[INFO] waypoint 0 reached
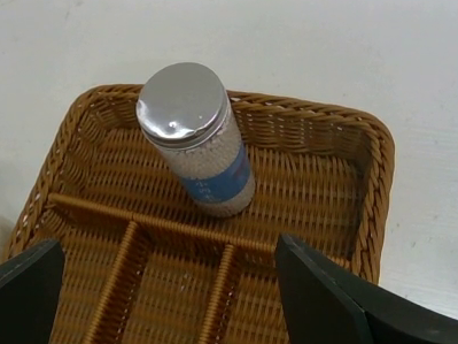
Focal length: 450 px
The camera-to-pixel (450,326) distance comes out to 7.8 centimetres.
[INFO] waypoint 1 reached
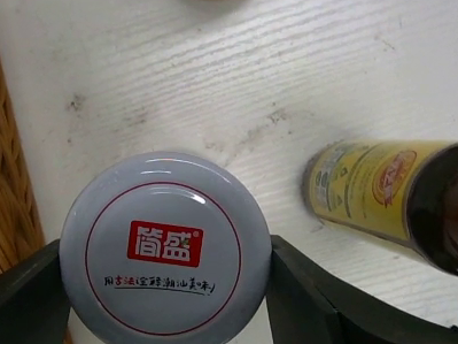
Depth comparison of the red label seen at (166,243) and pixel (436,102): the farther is pixel (436,102).
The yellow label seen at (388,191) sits 13.6 centimetres from the camera.
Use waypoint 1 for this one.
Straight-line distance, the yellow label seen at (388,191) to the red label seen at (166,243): 6.6 centimetres.
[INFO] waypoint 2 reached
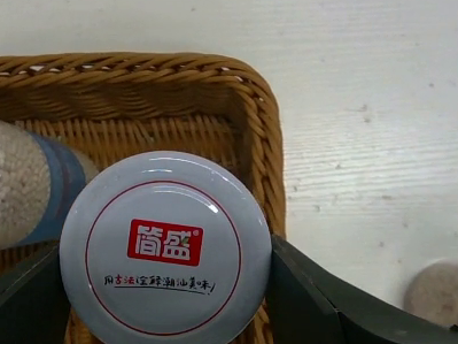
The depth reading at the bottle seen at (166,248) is 12.5 centimetres.
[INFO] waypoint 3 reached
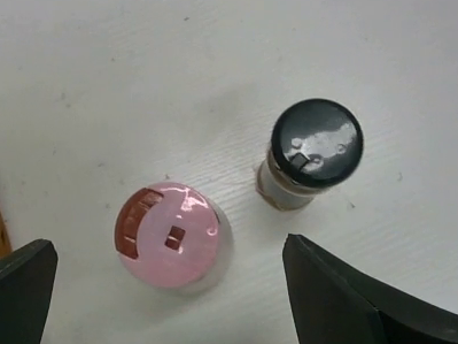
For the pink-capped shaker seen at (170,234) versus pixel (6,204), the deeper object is pixel (6,204).
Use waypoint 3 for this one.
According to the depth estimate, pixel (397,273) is 29.9 centimetres from the camera.
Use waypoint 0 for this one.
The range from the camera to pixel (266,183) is 41.5 centimetres.
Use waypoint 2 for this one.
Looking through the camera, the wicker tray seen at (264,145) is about 23.7 centimetres away.
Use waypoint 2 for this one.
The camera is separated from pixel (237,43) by 30.8 centimetres.
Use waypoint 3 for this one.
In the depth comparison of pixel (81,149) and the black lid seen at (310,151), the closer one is the black lid seen at (310,151).
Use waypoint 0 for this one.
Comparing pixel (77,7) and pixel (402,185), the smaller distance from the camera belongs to pixel (402,185).
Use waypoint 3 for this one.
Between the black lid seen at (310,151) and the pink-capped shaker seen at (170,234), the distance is 7.2 centimetres.
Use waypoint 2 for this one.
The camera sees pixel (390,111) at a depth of 30.2 centimetres.
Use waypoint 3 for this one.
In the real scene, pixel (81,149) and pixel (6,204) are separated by 6.4 centimetres, point to point.
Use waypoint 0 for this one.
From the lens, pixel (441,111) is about 42.9 centimetres away.
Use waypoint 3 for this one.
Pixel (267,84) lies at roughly 32.3 centimetres from the camera.
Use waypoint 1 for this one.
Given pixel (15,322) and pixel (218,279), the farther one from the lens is pixel (218,279).
